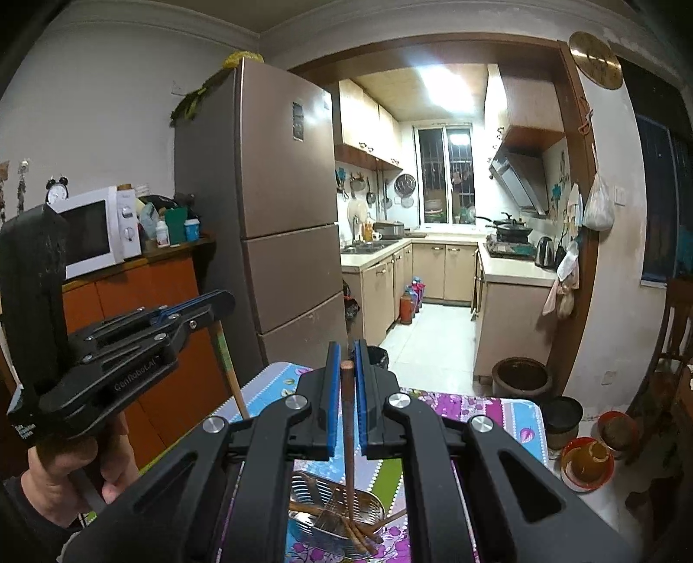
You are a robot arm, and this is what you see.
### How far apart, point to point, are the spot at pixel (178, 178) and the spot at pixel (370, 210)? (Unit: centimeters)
239.9 cm or so.

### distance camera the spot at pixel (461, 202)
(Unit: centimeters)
Close to 308.7 cm.

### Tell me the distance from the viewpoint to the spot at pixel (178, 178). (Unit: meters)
Around 1.023 m.

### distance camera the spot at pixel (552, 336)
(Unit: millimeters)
1260 mm.

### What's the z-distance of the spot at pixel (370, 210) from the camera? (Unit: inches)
Roughly 122.8 in.

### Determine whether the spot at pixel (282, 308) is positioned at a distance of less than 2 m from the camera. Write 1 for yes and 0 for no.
1

